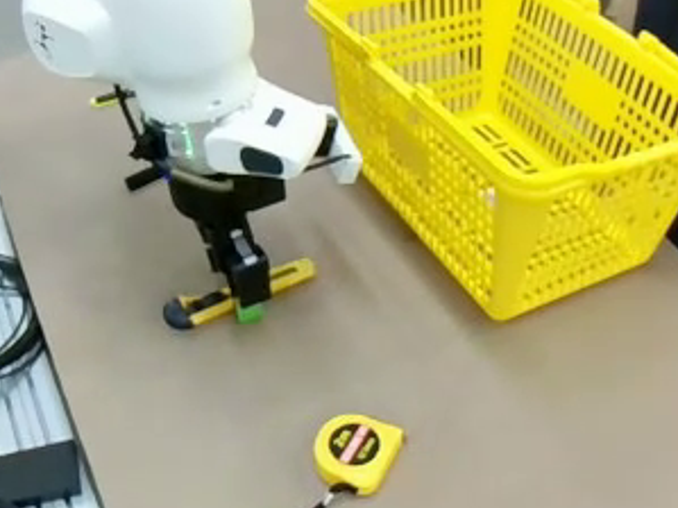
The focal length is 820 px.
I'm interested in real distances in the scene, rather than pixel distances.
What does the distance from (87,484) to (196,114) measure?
0.41 meters

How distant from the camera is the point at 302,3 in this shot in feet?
3.85

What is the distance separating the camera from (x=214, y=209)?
2.037 feet

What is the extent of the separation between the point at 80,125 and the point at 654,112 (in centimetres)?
64.2

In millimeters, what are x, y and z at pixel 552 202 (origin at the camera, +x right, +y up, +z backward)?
(157, 40, -594)

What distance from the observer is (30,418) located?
815mm

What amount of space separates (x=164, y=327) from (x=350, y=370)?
0.17 m

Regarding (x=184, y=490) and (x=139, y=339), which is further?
(x=139, y=339)

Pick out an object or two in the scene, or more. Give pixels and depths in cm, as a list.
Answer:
- yellow tape measure (354, 452): 59.5 cm
- yellow basket (529, 114): 88.3 cm
- yellow-and-black utility knife (209, 309): 71.3 cm

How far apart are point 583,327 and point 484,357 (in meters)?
0.10

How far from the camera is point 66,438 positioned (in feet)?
2.62

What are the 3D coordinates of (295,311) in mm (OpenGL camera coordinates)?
(-38, -51, -727)

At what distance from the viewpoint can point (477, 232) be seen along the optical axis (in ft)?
2.16

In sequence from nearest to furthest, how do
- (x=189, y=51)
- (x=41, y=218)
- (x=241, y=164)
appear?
1. (x=189, y=51)
2. (x=241, y=164)
3. (x=41, y=218)

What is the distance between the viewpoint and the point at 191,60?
1.695 feet

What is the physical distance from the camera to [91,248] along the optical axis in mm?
791

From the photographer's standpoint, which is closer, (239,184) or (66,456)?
(239,184)

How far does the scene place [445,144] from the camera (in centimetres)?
64.5
